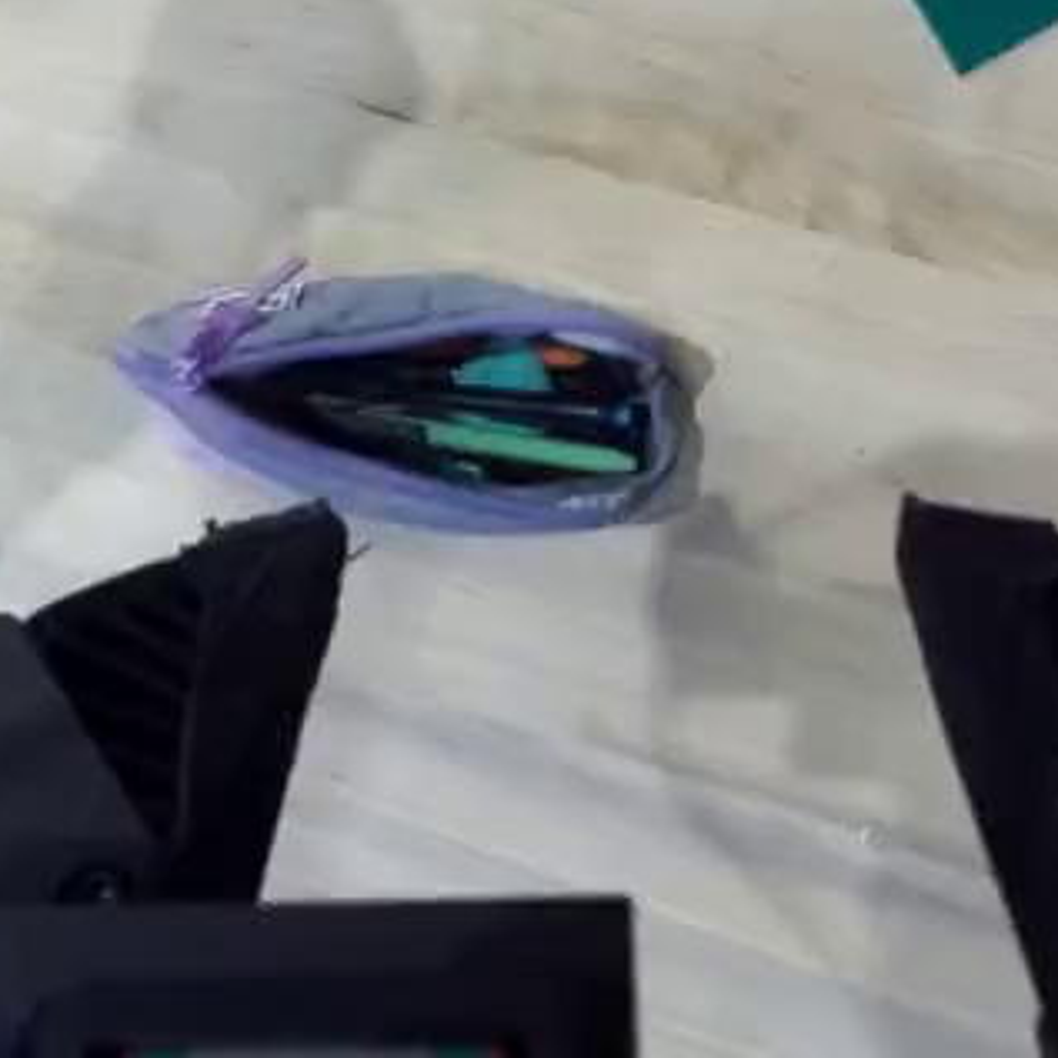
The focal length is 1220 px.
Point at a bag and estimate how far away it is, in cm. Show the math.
Pixel: (231, 355)
Endpoints: (122, 346), (678, 439)
Size in the image = √((678 − 122)² + (439 − 346)²) = 564 px
Physical size ≈ 21.0 cm
Distance = focal length × physical size / size in the image = 1220 × 21.0 / 564 = 45.4 cm
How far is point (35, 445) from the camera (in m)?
0.537
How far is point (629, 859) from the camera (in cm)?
49.5
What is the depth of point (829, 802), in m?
0.485
